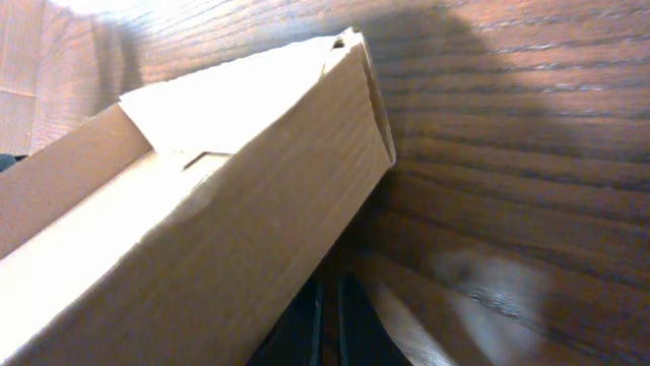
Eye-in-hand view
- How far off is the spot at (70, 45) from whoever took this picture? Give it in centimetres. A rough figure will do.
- Approximately 48 centimetres
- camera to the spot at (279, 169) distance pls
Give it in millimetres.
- Approximately 63 millimetres
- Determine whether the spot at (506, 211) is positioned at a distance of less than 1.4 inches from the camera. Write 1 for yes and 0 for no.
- 0
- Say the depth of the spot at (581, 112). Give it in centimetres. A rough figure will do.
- Approximately 7 centimetres
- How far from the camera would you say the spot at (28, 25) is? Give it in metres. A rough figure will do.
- Approximately 0.69 metres
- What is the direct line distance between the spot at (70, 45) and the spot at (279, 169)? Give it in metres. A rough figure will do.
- Approximately 0.58 metres
